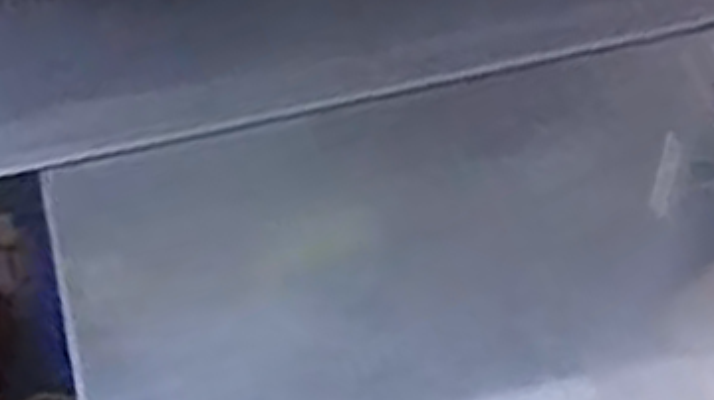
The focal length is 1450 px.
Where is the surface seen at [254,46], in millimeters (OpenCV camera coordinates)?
(-61, -93, 882)

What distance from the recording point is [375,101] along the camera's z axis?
741 mm

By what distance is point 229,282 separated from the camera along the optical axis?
0.683 metres

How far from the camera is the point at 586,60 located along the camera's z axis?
752 mm

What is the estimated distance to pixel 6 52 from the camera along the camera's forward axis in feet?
2.793

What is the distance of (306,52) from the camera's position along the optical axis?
890mm

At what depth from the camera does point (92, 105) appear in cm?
88.7

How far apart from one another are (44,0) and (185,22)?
0.080 metres

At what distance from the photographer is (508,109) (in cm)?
73.6

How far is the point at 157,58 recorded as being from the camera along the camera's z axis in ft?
2.864

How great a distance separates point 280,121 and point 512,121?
11.7 cm

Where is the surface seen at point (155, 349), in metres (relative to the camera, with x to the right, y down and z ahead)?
(-0.090, 0.067, 0.659)

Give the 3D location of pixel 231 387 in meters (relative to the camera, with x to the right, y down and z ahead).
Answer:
(-0.056, 0.084, 0.654)

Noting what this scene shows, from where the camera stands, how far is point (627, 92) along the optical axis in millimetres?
740
